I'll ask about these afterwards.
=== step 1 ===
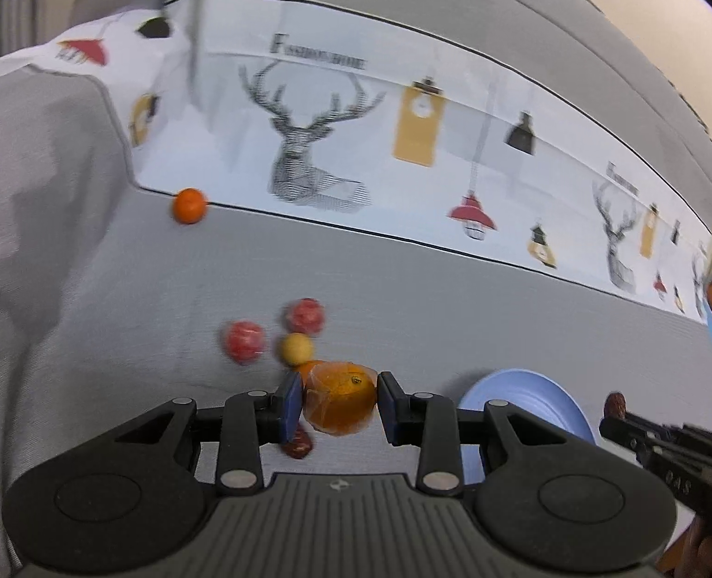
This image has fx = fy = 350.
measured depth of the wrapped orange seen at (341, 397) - 14.2 centimeters
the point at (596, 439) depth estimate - 30.8 centimeters
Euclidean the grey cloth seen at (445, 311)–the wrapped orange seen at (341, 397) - 23.8 centimeters
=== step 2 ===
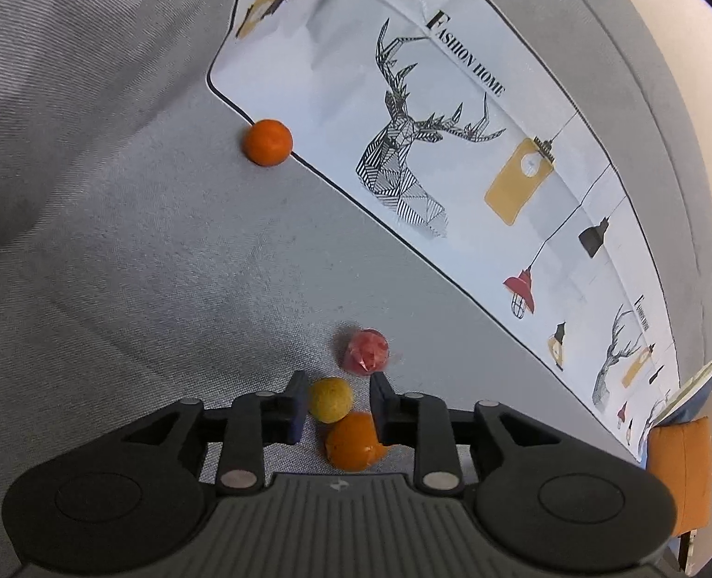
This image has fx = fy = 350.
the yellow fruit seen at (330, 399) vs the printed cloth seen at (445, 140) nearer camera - The yellow fruit
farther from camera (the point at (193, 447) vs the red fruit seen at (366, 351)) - The red fruit seen at (366, 351)
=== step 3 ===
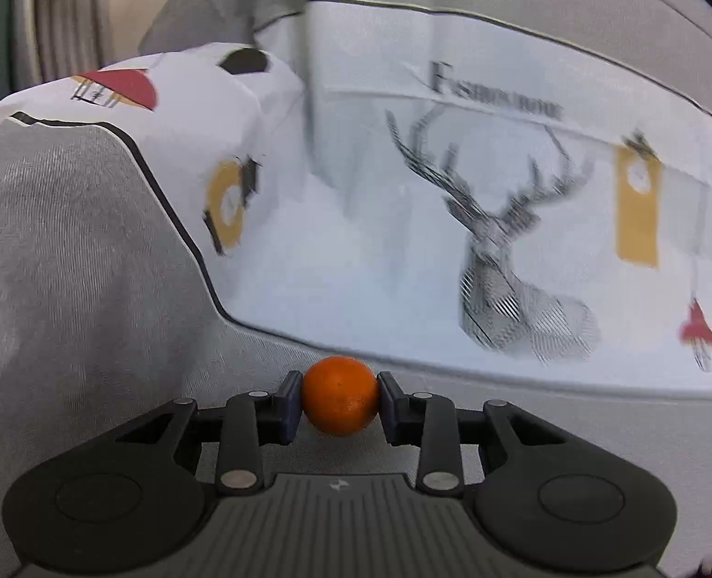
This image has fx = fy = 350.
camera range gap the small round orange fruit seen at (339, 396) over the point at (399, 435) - 2.9 centimeters
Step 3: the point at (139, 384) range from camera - 14.1 centimeters
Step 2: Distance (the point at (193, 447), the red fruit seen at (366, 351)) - 15.0 centimeters
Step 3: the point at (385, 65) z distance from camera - 24.4 centimeters
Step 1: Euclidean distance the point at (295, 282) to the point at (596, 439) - 39.0 centimeters
